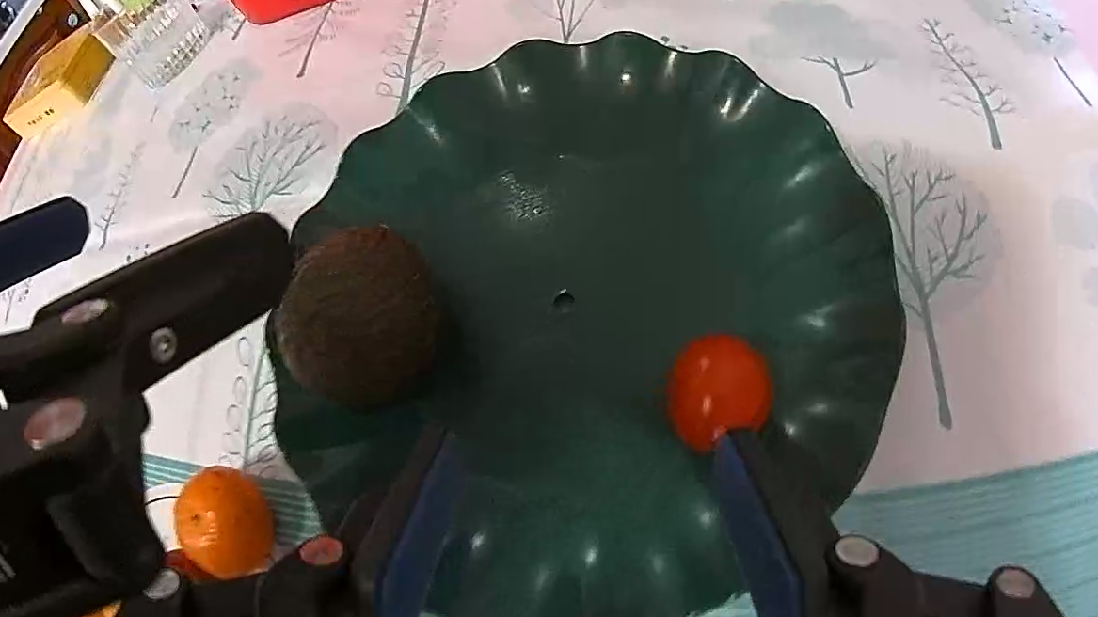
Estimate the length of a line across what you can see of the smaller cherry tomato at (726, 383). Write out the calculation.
True span ≈ 3.3 cm
Edges: (669, 411), (765, 365)
Span in the image = √((765 − 669)² + (411 − 365)²) = 106 px
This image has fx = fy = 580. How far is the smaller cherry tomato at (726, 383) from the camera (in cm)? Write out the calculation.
Depth = focal length × true span / span in the image = 580 × 3.3 / 106 = 18.1 cm
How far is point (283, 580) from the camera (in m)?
0.07
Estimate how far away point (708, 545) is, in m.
0.16
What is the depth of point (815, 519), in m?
0.09
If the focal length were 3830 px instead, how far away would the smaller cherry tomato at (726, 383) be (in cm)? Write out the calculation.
Depth = focal length × true span / span in the image = 3830 × 3.3 / 106 = 119.2 cm
